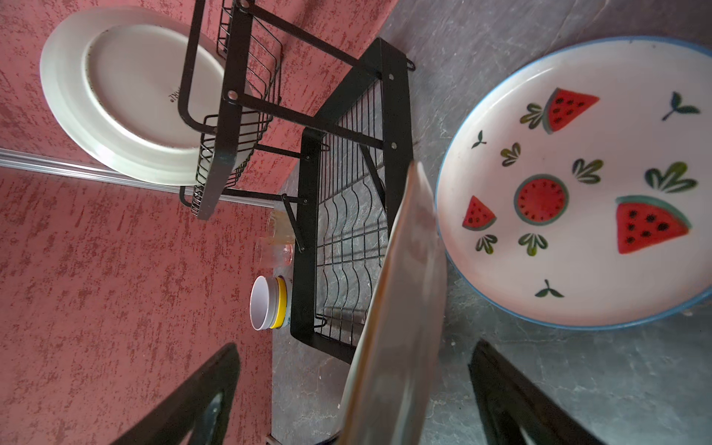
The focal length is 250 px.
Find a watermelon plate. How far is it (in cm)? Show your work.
Pixel: (577, 184)
Edge pixels: (573, 47), (573, 328)
Size in the image = 328 - 47 = 281 px
Actual size ≈ 19.9 cm
Distance = focal length * actual size / size in the image = 250 * 19.9 / 281 = 17.7 cm
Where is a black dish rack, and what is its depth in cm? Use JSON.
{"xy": [347, 193], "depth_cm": 46.3}
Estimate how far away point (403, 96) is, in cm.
34.3
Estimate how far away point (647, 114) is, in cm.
16.6
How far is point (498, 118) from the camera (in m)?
0.251
